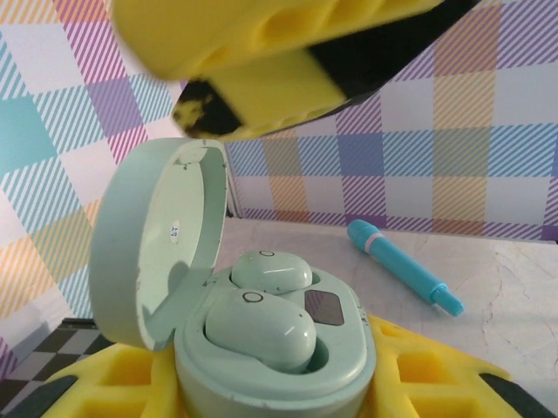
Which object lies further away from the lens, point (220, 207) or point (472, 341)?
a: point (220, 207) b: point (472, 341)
b

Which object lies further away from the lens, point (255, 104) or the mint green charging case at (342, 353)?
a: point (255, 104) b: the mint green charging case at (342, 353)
a

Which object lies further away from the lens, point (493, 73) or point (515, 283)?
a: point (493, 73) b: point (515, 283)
a

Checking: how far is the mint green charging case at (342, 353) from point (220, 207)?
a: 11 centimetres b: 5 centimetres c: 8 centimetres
b

